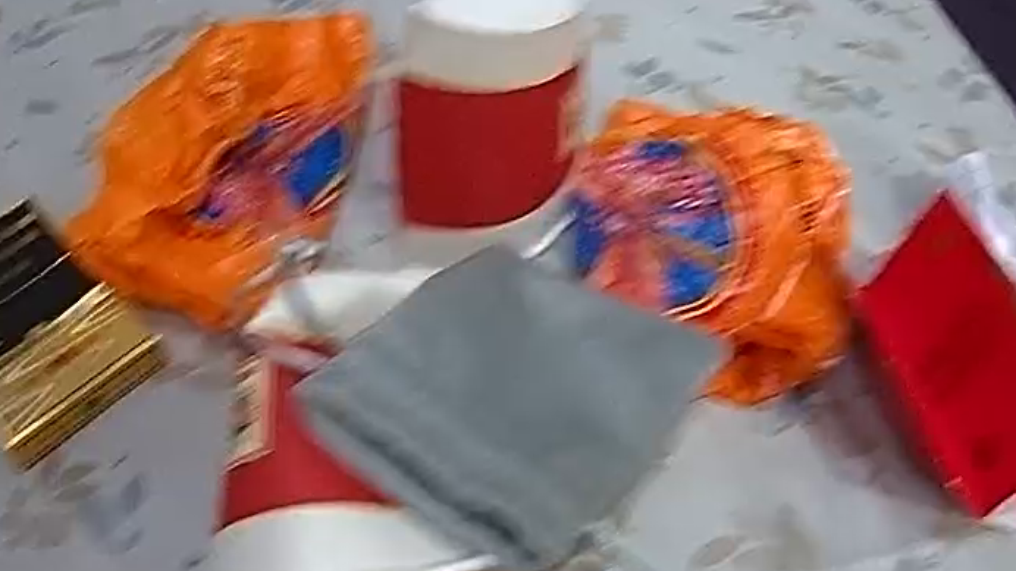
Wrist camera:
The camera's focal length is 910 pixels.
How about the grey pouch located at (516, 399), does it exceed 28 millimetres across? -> yes
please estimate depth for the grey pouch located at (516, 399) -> The grey pouch located at (516, 399) appears at a camera distance of 8.2 inches.
